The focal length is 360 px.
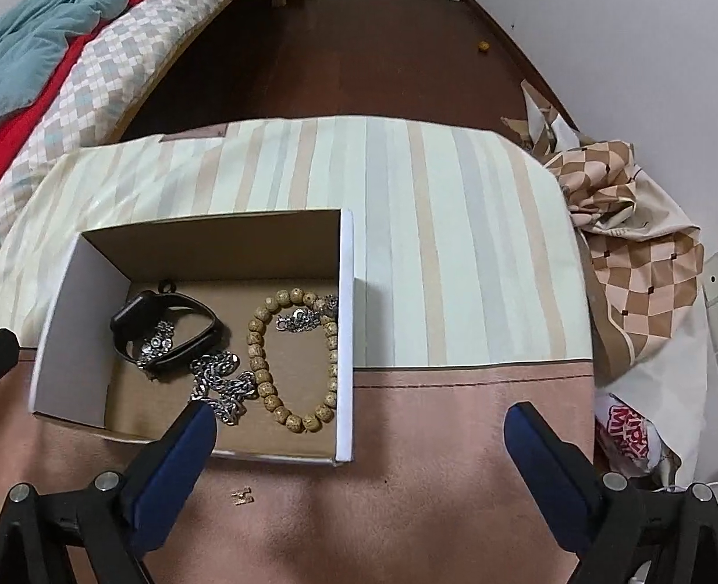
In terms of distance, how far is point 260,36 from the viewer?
4.317ft

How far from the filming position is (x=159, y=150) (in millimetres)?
298

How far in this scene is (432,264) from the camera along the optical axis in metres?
0.241

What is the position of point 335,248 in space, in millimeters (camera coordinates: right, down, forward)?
(-14, -25, 206)

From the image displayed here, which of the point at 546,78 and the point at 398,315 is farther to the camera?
the point at 546,78

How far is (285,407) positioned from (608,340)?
0.492 meters

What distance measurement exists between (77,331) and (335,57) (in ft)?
4.515

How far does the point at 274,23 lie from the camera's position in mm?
1387

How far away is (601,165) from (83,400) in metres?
0.724

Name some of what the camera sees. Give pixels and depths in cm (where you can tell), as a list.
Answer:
- wooden bead bracelet (292,357)
- black smartwatch (140,312): 19.9 cm
- silver chain (226,383)
- open cardboard box (346,328): 14.7 cm

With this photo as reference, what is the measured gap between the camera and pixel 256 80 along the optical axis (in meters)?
1.116

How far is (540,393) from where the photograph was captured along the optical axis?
200 millimetres

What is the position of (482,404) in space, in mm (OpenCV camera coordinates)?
(74, 67, 199)

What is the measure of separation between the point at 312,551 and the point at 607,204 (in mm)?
649

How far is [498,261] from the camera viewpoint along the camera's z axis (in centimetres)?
24.1

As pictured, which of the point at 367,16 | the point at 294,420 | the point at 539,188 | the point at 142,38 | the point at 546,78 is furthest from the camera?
the point at 367,16

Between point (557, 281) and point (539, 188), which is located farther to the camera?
point (539, 188)

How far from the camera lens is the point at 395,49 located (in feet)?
3.961
